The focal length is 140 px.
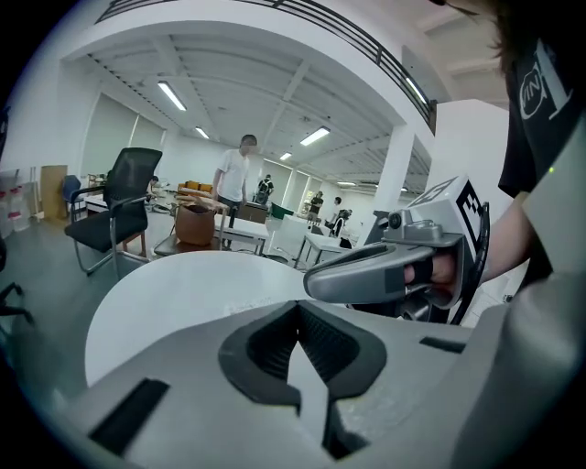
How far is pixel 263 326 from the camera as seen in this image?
0.224ft

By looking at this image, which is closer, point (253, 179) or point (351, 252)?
point (351, 252)

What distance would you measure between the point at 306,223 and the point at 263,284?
3.760 m

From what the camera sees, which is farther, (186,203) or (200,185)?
(200,185)

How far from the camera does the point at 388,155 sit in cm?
157.0

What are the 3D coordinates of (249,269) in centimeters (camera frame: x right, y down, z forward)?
(-12.8, 10.5, 37.8)

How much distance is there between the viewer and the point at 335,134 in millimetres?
2808

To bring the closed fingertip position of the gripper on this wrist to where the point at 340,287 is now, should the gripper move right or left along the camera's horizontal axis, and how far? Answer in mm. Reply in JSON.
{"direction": "right", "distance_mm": 27}

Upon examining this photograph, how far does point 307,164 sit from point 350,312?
5483 millimetres

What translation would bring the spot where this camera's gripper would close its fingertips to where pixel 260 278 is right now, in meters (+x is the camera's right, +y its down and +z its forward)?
(-0.099, 0.070, 0.247)

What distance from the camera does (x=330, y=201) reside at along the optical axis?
5.276m

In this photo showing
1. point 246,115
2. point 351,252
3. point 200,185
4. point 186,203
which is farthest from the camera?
point 200,185

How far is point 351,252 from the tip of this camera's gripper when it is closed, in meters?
0.073

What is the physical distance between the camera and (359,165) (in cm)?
413.4

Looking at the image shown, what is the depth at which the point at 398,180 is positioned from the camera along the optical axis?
1497 mm

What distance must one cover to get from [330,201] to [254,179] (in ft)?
10.023

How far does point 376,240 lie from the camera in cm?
114.9

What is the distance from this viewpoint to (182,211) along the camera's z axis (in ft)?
2.344

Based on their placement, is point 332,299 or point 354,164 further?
point 354,164

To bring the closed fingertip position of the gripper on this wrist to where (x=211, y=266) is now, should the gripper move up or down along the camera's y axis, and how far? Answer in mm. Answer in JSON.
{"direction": "down", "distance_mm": 34}

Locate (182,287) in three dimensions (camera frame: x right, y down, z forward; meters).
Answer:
(-0.231, 0.112, 0.230)

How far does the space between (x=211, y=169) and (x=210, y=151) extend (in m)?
0.755

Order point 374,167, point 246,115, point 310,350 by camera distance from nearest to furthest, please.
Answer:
point 310,350
point 246,115
point 374,167

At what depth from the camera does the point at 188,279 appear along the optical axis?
0.255 m

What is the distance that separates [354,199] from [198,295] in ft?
18.969

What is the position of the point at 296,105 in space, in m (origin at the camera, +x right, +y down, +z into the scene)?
(0.032, -2.290, 1.966)

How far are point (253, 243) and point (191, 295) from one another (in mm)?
1055
